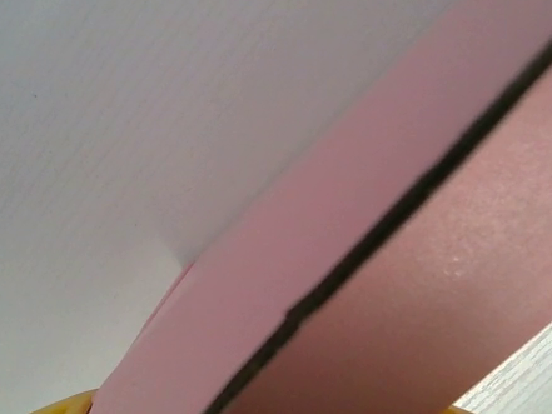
Depth to the surface at (510, 318), please.
=> 2.8 in
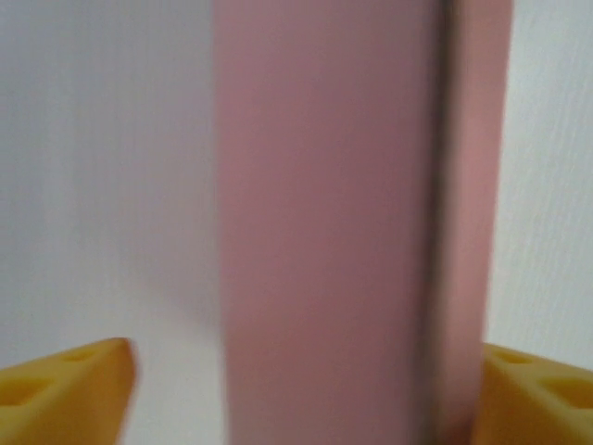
Depth to the surface at (133, 359), please.
=> 3.7 in
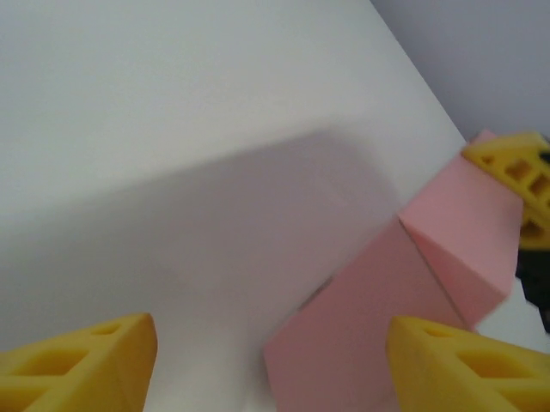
Depth to the surface at (474, 17), please.
=> 23.0 in
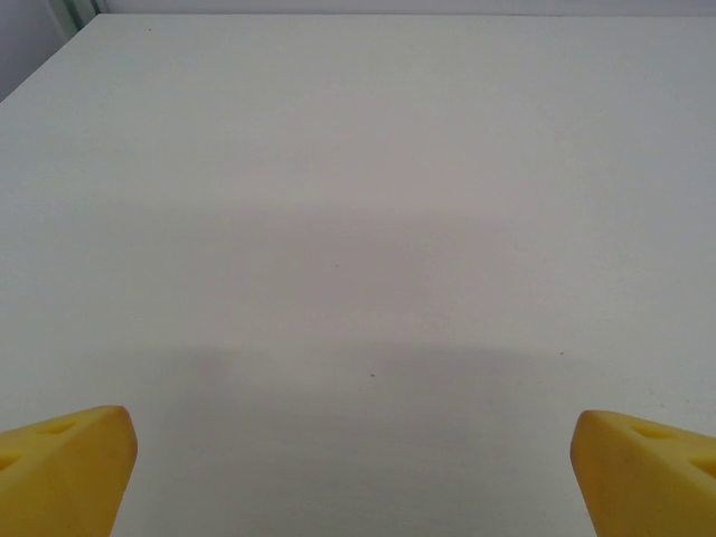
Depth to the surface at (597, 37), please.
=> 13.3 in
